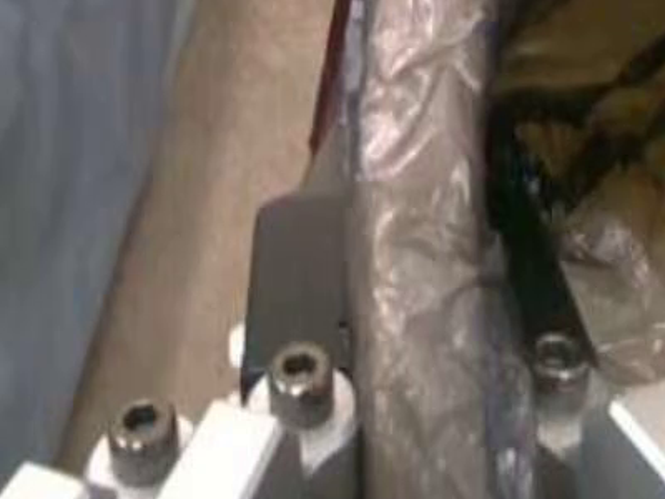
- what is distance of the spot at pixel (195, 363) to the camera
Options: 112.7 cm | 186.1 cm | 68.3 cm
- 68.3 cm
- closest to cam between the spot at pixel (286, 88) and the spot at pixel (14, 158)?
Options: the spot at pixel (286, 88) | the spot at pixel (14, 158)
- the spot at pixel (14, 158)
- Figure out the depth difference between the spot at pixel (243, 152) and the closer spot at pixel (39, 300)
Options: 31.3 cm | 16.6 cm | 58.9 cm
- 31.3 cm
- From where this photo was taken, how far away is the spot at pixel (256, 128)?
Options: 164.9 cm | 331.1 cm | 82.1 cm
- 82.1 cm
- What depth would a depth sensor at the camera report for the spot at pixel (0, 361)?
Options: 22.7 cm | 32.0 cm | 45.2 cm
- 45.2 cm
- how far is the spot at pixel (286, 88) from the spot at pixel (243, 152) in real life
Options: 8.1 cm | 4.8 cm
- 8.1 cm
